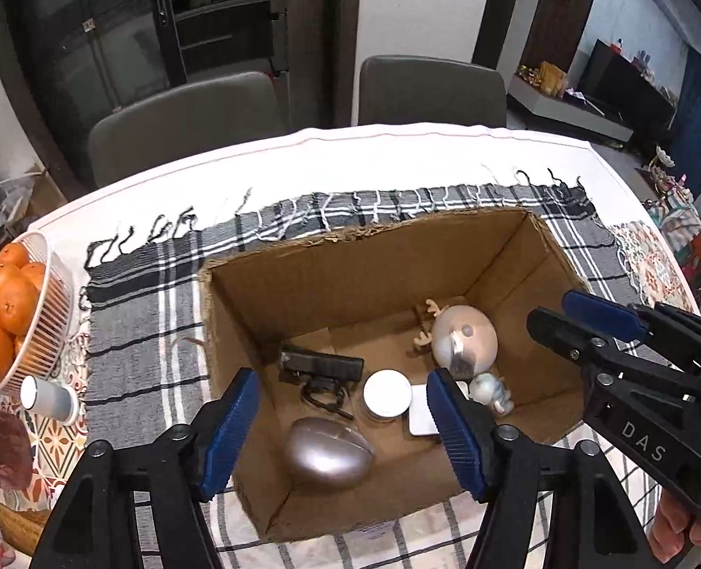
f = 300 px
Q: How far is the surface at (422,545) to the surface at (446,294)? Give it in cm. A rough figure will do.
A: About 25 centimetres.
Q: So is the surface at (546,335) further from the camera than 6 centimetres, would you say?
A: Yes
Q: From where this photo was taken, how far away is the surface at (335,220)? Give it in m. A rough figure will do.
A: Estimated at 0.37 metres.
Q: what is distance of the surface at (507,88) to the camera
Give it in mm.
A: I'd estimate 2055 millimetres.
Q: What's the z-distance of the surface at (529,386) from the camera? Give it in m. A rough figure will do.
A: Maybe 0.23 metres.
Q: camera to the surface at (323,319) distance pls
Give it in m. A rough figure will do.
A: Roughly 0.26 metres.
